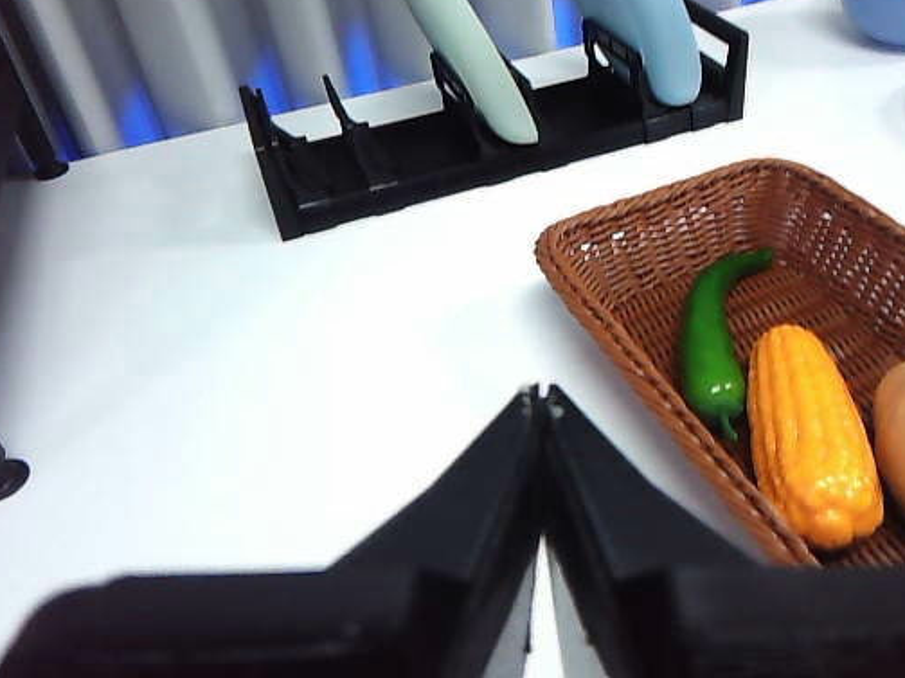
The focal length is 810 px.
Query: Any idea how wide the corn at (812, 457) is? Give it in cm.
Result: 5.2 cm
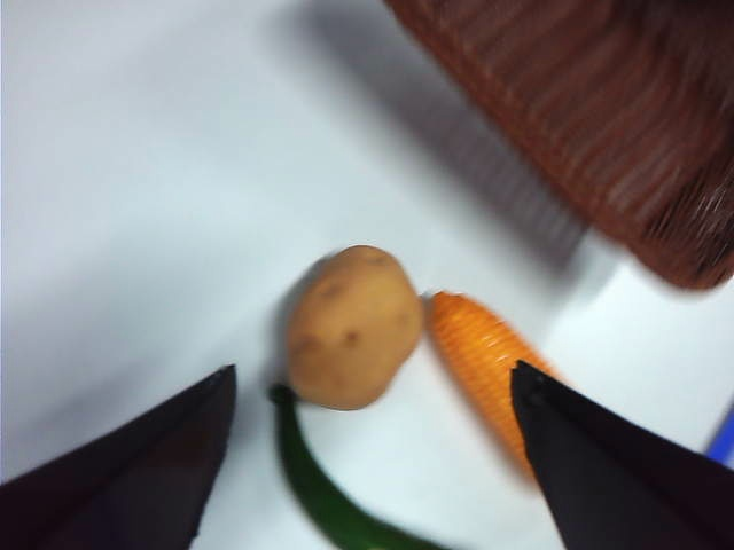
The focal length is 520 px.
Query: Any idea how wide the potato at (356, 325) is? Give it in cm.
Result: 6.1 cm
